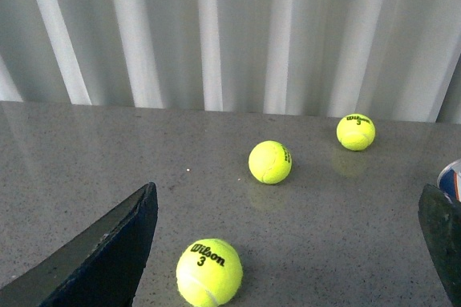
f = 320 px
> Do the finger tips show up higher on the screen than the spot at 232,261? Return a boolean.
True.
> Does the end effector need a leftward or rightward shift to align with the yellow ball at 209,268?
Easy: left.
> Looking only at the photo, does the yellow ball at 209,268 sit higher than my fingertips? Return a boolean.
False.
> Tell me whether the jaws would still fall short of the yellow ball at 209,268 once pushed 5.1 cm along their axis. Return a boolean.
true
